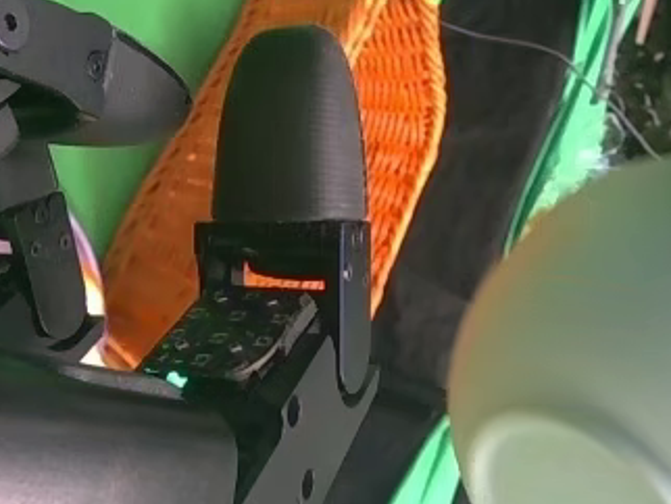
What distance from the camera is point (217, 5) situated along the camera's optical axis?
404 millimetres

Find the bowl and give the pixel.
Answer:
[638, 446]

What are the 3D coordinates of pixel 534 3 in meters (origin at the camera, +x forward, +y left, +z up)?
(1.057, -0.252, 0.319)

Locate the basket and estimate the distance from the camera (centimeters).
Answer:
[405,96], 52.4 centimeters

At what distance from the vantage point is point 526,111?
1.007 meters

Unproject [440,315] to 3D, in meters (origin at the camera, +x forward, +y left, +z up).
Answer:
(0.925, -0.116, -0.071)

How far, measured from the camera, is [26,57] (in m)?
0.110

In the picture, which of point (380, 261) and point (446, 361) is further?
point (446, 361)

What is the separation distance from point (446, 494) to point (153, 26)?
2.530 ft

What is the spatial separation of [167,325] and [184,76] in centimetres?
13.1

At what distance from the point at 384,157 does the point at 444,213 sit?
0.446 meters

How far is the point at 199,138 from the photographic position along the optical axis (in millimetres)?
380

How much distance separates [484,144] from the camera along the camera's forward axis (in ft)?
3.275

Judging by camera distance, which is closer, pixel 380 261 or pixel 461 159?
pixel 380 261

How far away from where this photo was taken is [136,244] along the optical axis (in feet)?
1.201

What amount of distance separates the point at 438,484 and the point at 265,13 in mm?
670

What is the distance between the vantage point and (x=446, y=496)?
3.258ft

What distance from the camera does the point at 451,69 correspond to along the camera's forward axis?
1.046m
